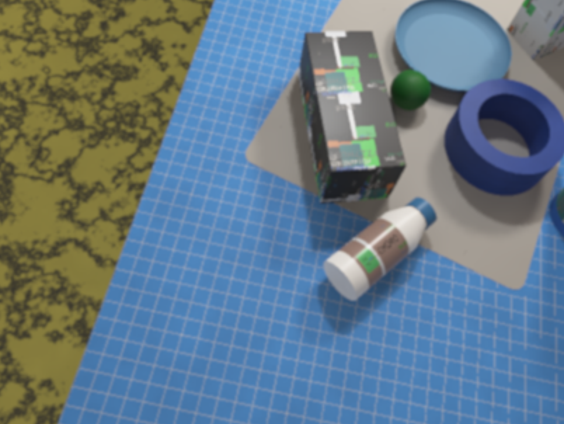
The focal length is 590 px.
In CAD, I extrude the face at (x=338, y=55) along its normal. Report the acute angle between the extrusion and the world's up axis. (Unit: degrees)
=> 0 deg
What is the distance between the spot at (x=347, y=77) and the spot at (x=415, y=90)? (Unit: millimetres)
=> 84 millimetres
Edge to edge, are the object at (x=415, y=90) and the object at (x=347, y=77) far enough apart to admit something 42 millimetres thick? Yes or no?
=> no
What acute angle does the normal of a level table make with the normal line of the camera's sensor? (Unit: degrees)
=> 25 deg
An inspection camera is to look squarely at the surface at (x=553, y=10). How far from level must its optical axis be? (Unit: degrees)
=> 0 deg
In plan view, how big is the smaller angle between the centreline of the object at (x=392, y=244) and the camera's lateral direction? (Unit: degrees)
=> 40 deg
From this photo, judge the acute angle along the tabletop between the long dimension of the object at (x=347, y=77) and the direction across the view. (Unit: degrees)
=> 83 deg
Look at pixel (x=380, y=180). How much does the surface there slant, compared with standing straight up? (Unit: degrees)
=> 0 deg
